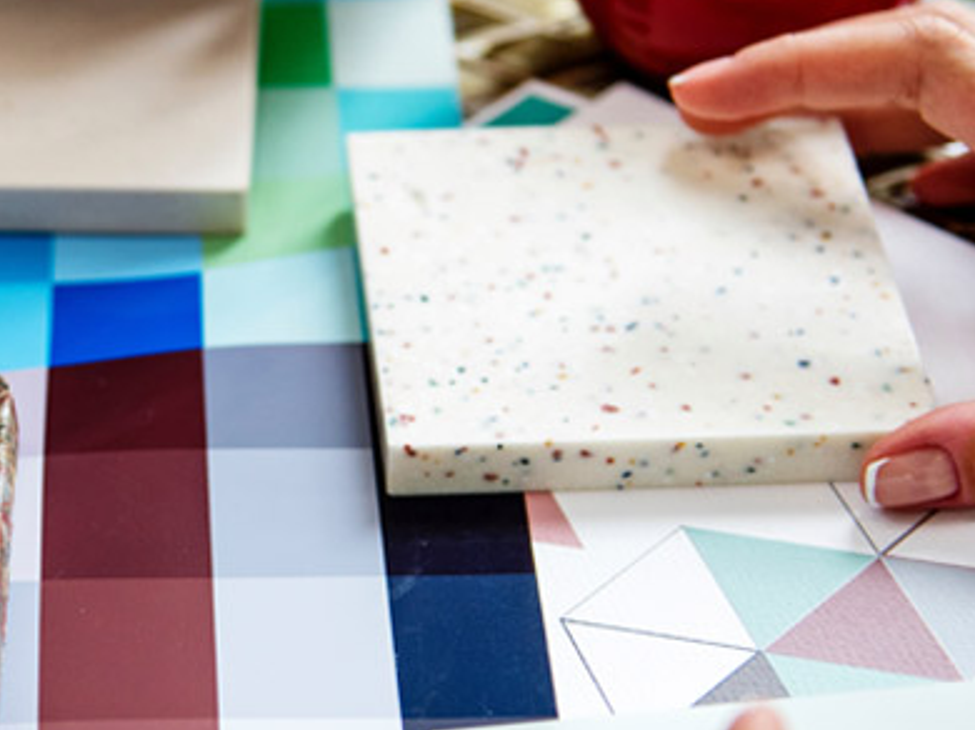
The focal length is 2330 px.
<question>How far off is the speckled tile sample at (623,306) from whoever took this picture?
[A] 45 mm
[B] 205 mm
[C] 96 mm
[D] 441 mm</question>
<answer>D</answer>
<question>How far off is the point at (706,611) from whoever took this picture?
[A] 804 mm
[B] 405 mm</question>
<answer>B</answer>
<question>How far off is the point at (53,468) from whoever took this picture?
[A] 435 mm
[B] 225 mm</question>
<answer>A</answer>
